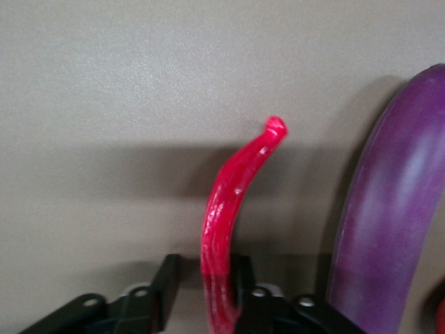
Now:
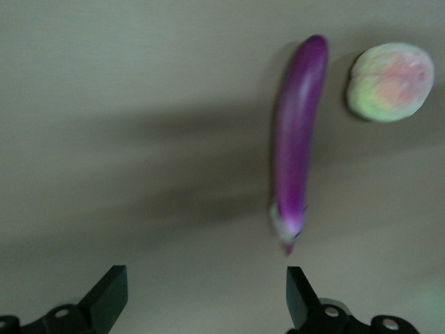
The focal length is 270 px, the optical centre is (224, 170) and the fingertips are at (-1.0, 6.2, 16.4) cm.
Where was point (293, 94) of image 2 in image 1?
[388, 172]
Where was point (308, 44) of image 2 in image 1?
[428, 80]
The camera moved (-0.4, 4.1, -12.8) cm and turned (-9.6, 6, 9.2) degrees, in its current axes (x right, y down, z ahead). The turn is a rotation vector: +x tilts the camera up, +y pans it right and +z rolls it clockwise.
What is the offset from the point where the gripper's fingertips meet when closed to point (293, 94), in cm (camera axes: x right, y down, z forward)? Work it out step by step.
In image 1: (388, 172)
Lens distortion: small
With the camera's turn undone = (388, 172) rotated by (9.6, -6, -9.2) degrees = (349, 104)
Shift in x = 349 - 293 = 56 px
Pixels from centre = 349 - 224 = 125 px
Depth = (focal length * move right - pixels from centre * move ahead) / shift = (270 * (-0.4) - 125 * (-12.8)) / 56 = (-108 - (-1600)) / 56 = 1492 / 56 = 26.6 cm
Right of the camera = (x - centre x) * depth / focal length = (293 - 224) * 26.6 / 270 = 6.8 cm
Down from the camera = (y - centre y) * depth / focal length = (94 - 170) * 26.6 / 270 = -7.5 cm
Offset = (right, down, depth) - fingertips = (6.8, -7.5, 26.6) - (-1.0, 6.2, 16.4) = (7.8, -13.7, 10.2) cm
Would the fingertips close on that exact spot? no
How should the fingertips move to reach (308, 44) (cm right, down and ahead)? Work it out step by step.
In image 1: (428, 80)
Lens distortion: small
With the camera's turn undone = (428, 80) rotated by (9.6, -6, -9.2) degrees = (381, 4)
Shift in x = 381 - 308 = 73 px
Pixels from centre = 381 - 224 = 157 px
Depth = (focal length * move right - pixels from centre * move ahead) / shift = (270 * (-0.4) - 157 * (-12.8)) / 73 = (-108 - (-2009.6)) / 73 = 1901.6 / 73 = 26.0 cm
Right of the camera = (x - centre x) * depth / focal length = (308 - 224) * 26.0 / 270 = 8.1 cm
Down from the camera = (y - centre y) * depth / focal length = (44 - 170) * 26.0 / 270 = -12.1 cm
Offset = (right, down, depth) - fingertips = (8.1, -12.1, 26.0) - (-1.0, 6.2, 16.4) = (9.1, -18.3, 9.6) cm
Would the fingertips close on that exact spot? no
